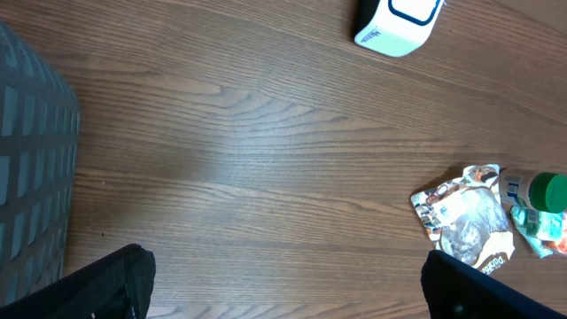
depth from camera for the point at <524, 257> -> Close to 0.577 m.
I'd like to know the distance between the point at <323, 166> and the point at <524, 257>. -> 0.496 m or so.
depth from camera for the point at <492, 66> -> 0.508 m.
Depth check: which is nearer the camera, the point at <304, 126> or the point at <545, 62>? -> The point at <304, 126>, it seems.
